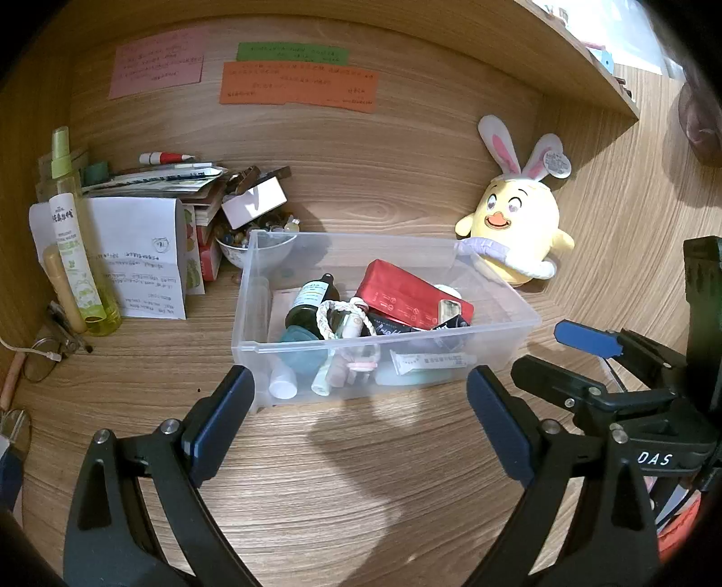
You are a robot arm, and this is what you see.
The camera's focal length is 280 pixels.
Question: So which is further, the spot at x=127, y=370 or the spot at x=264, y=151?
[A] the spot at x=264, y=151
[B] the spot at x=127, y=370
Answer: [A]

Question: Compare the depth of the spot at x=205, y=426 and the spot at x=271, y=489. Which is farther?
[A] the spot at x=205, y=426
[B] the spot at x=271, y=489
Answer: [B]

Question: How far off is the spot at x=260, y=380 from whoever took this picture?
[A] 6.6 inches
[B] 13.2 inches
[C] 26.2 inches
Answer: [A]

